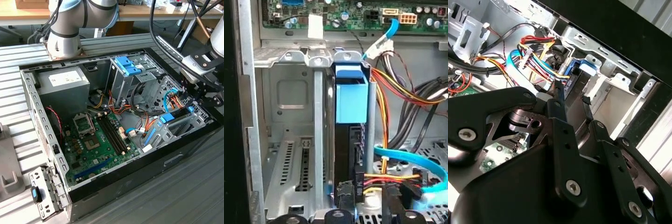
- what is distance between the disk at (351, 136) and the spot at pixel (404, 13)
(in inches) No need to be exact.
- That's roughly 7 inches.
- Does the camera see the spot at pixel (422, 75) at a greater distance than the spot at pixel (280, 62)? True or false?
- true
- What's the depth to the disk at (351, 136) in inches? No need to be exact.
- It's roughly 7 inches from the lens.
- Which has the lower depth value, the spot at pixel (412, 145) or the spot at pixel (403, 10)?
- Closer: the spot at pixel (403, 10)
